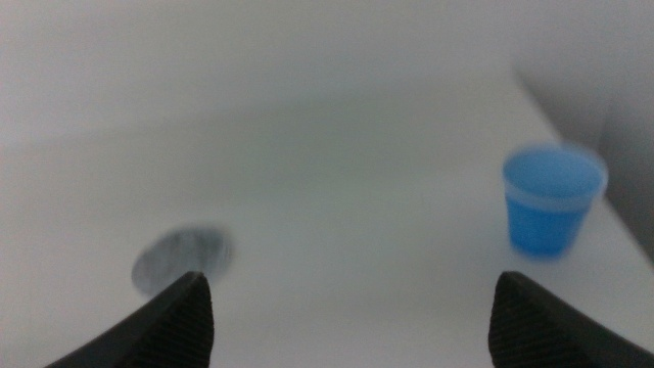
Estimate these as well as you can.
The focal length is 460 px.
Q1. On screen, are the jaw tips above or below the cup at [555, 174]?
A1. In the picture, the jaw tips are below the cup at [555, 174].

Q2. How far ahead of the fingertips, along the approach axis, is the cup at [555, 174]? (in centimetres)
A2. 24.2 cm or so.

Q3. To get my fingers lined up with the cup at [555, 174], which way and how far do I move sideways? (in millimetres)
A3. My estimate is 170 mm right.

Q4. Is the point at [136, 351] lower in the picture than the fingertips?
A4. Yes.

